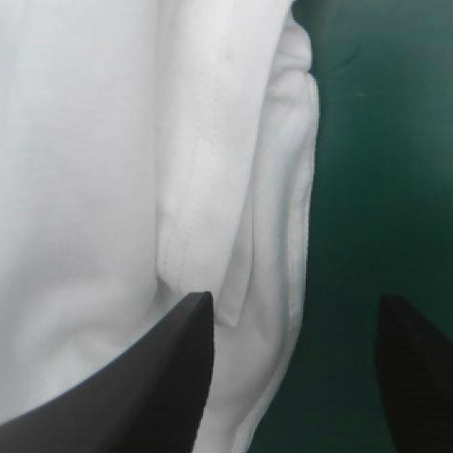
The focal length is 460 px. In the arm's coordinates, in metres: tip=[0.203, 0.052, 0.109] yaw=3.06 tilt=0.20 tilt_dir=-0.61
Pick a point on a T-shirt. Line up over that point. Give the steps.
T-shirt: at (131, 170)
Spot straight below the gripper: (310, 278)
Offset right in the image ~ -0.049 m
Offset up in the image ~ 0.037 m
Image right, in the arm's axes = (cos(yaw), sin(yaw)) = (cos(3.06), sin(3.06)) = (-0.997, 0.082)
Image up, in the arm's axes = (-sin(yaw), cos(yaw)) = (-0.082, -0.997)
Move = offset right * image right + offset up * image up = -0.049 * (-0.997, 0.082) + 0.037 * (-0.082, -0.997) = (0.046, -0.041) m
Target = tip + move = (0.203, 0.052) + (0.046, -0.041) = (0.249, 0.011) m
Length of the move = sqrt(0.046**2 + (-0.041)**2) = 0.062 m
Already lined up (within 0.02 m)? 0.062 >= 0.02, so no
